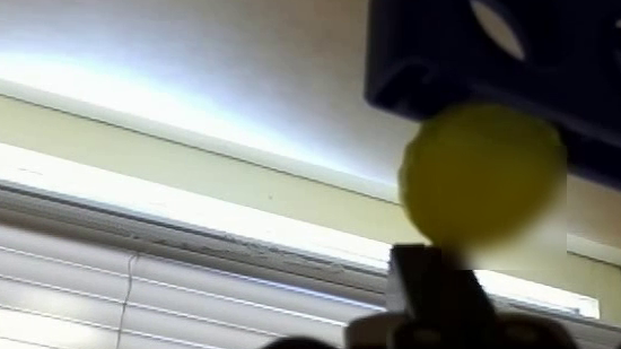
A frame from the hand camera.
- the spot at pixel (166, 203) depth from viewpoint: 68.5 cm
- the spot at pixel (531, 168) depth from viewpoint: 14.9 cm
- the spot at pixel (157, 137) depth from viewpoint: 69.5 cm
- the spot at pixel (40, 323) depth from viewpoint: 57.3 cm
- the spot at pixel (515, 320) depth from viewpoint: 13.2 cm
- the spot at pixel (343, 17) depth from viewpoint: 50.8 cm
